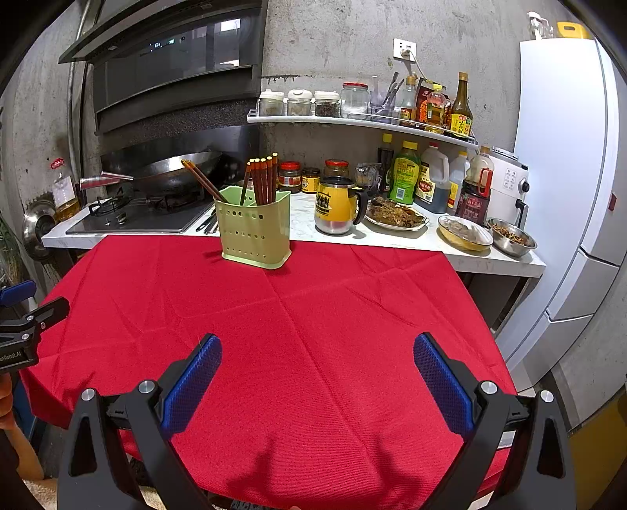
Question: Depth-wise, the surface at x=262, y=313 or the surface at x=377, y=180: which comes first? Answer in a sentence.
Answer: The surface at x=262, y=313 is closest.

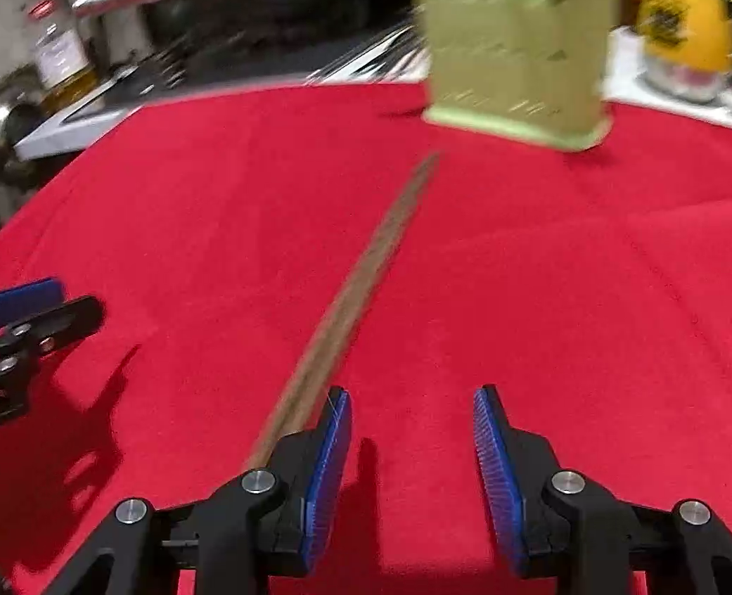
Question: Depth-wise, the surface at x=451, y=577 or the surface at x=174, y=396: which comes first? Answer in a sentence.
Answer: The surface at x=451, y=577 is closest.

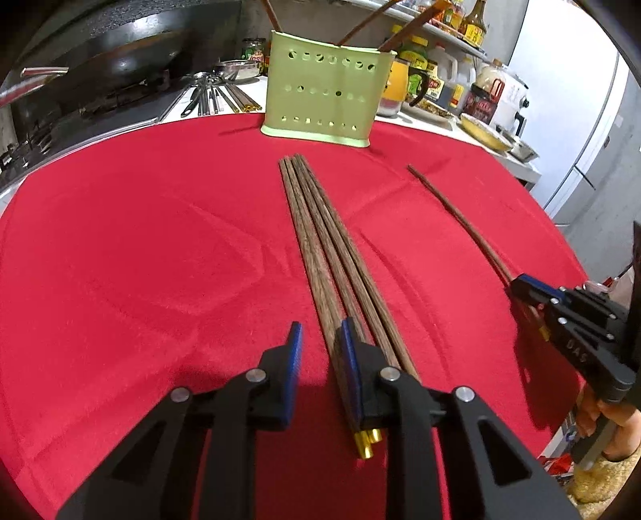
Question: Depth-wise, the surface at x=346, y=77 or the surface at x=327, y=242: which comes first? Answer in a sentence.
Answer: The surface at x=327, y=242 is closest.

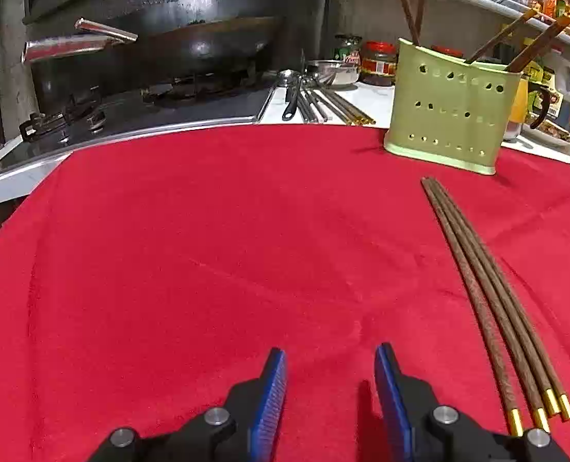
Question: Depth-wise, the surface at x=363, y=272 or the surface at x=425, y=334: which comes first? Answer in a sentence.
Answer: The surface at x=425, y=334 is closest.

